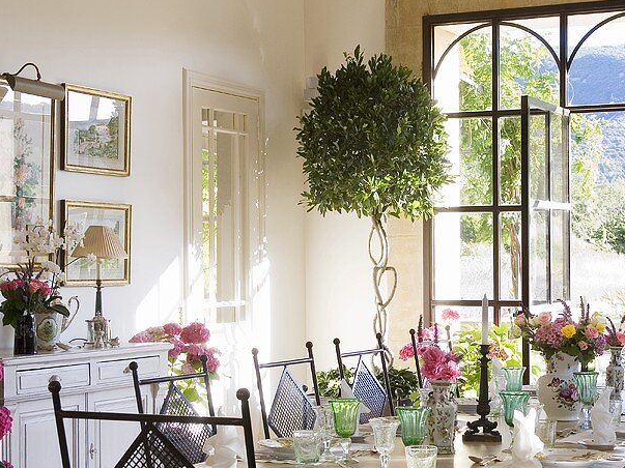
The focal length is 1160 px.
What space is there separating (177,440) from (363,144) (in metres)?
3.92

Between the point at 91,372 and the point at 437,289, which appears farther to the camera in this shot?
the point at 437,289

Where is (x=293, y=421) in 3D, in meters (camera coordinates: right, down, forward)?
(-0.07, 0.71, 4.37)

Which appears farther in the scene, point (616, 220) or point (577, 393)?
point (616, 220)

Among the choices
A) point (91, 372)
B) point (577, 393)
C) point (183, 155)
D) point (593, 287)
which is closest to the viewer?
point (577, 393)

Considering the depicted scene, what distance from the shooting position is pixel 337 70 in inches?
315

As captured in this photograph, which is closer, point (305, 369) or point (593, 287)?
point (305, 369)

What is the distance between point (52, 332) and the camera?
18.4 feet

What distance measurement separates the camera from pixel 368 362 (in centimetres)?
824

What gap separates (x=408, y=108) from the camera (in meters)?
7.52

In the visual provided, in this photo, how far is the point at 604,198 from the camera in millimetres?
18198

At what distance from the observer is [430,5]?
26.6 ft

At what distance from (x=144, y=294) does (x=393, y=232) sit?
2115 millimetres

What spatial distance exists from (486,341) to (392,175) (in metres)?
3.62

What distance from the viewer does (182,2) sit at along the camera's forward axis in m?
7.25

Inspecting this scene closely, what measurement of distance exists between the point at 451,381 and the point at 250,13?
464 cm

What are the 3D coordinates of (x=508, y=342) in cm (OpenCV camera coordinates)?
(129, 71, 758)

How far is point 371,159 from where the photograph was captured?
738cm

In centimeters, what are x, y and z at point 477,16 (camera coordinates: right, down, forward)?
(114, -151, 800)

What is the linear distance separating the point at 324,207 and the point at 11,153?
237cm

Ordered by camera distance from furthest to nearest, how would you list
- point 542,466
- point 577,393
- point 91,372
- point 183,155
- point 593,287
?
point 593,287, point 183,155, point 91,372, point 577,393, point 542,466

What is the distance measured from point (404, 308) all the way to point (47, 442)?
3.40 metres

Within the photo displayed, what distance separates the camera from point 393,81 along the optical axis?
7.51 m
